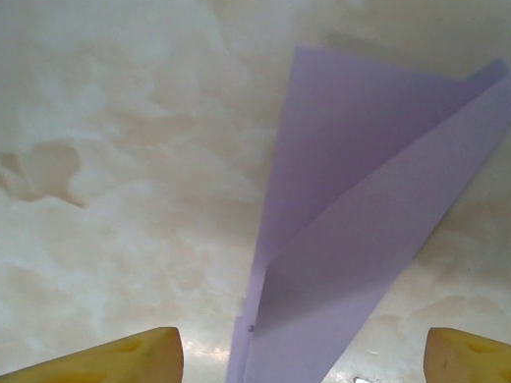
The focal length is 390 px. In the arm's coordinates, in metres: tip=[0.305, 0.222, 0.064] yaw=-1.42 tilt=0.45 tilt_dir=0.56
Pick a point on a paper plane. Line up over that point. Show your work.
Paper plane: at (366, 227)
Going straight down, the gripper lands at: (329, 289)
Error right in the picture ≈ 0.013 m
Error up in the picture ≈ 0.024 m
Picture right, in the arm's axes = (cos(yaw), sin(yaw)) = (cos(-1.42), sin(-1.42)) = (0.150, -0.989)
Picture up, in the arm's axes = (-sin(yaw), cos(yaw)) = (0.989, 0.150)
Move = error right × picture right + error up × picture up = 0.013 × (0.150, -0.989) + 0.024 × (0.989, 0.150) = (0.026, -0.009) m
New position = tip + move = (0.305, 0.222) + (0.026, -0.009) = (0.331, 0.213) m
Distance to move = √(0.026² + (-0.009)²) = 0.028 m
Lined up already (within 0.02 m)? 0.028 ≥ 0.02, so no
